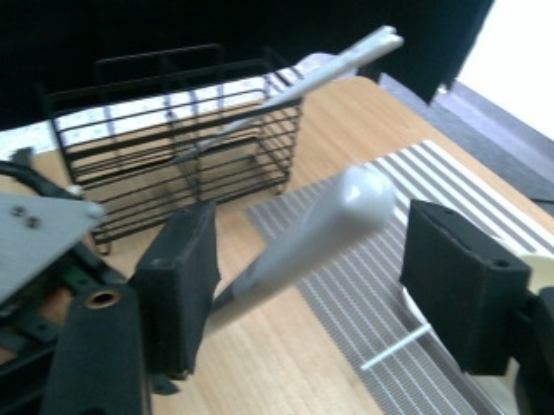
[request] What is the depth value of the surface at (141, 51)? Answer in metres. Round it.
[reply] approximately 1.16 metres
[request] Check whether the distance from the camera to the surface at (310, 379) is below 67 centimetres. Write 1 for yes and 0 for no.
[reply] 1
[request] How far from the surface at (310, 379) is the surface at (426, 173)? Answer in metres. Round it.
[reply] approximately 0.30 metres
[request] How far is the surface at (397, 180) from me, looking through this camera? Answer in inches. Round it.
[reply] approximately 18 inches
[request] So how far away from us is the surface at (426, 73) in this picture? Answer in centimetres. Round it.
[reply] approximately 142 centimetres
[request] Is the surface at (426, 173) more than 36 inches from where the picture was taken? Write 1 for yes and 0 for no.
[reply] 0
